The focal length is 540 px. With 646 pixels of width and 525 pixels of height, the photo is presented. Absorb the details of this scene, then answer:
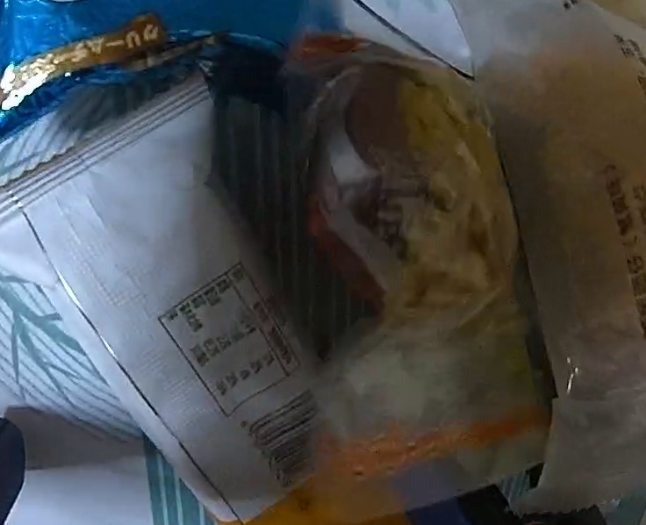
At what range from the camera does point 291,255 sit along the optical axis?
0.12m

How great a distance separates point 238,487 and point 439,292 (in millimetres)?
55

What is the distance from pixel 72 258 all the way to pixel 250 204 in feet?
0.13

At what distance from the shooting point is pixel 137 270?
90 mm

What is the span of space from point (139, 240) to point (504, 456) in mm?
76

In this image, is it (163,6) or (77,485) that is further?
(77,485)

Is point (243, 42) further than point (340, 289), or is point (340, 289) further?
point (340, 289)

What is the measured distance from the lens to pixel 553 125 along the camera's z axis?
10.1 centimetres

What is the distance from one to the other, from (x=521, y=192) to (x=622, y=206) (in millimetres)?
24

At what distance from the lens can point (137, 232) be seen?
8.9 centimetres

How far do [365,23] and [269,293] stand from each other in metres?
0.07

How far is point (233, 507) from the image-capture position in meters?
0.10

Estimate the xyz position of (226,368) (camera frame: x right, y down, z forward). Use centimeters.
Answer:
(-1.7, 1.9, 9.6)

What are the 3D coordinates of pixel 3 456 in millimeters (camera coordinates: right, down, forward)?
(-62, 39, 88)

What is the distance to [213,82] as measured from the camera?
97 millimetres

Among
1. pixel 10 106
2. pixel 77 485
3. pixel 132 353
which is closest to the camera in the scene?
pixel 10 106

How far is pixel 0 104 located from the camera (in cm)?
6.9

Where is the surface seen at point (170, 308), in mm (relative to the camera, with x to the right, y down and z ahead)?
(-26, 8, 92)

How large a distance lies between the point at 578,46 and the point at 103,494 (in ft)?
0.48

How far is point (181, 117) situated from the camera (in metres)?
0.09

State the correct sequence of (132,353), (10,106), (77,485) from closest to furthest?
(10,106), (132,353), (77,485)

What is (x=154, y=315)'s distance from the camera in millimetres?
91
